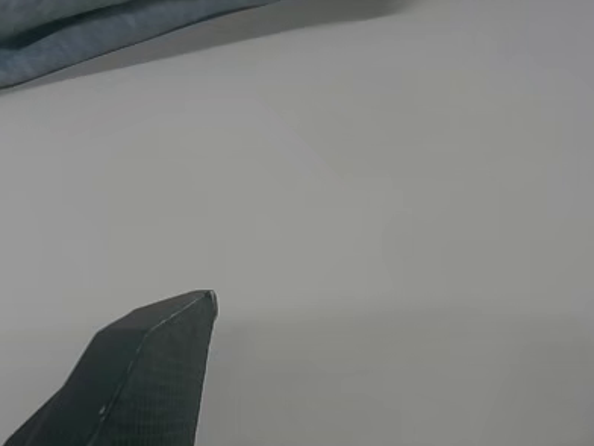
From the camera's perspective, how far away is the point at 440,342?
12.0 cm

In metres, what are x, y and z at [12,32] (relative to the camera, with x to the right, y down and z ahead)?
(-0.101, -0.067, 0.227)

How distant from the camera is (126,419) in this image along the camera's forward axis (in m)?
0.067

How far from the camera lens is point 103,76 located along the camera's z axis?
235 millimetres

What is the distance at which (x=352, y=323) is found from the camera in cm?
12.6

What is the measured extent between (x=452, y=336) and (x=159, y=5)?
0.182 meters

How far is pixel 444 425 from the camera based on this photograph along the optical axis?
0.108 meters

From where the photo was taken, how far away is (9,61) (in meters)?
0.232

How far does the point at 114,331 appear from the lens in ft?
0.253

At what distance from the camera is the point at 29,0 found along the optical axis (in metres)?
0.217

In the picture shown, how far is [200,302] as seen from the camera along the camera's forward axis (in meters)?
0.095

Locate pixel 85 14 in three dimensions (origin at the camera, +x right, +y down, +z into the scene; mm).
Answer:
(-79, -78, 238)

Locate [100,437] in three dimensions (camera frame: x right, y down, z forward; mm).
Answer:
(-20, 22, 62)
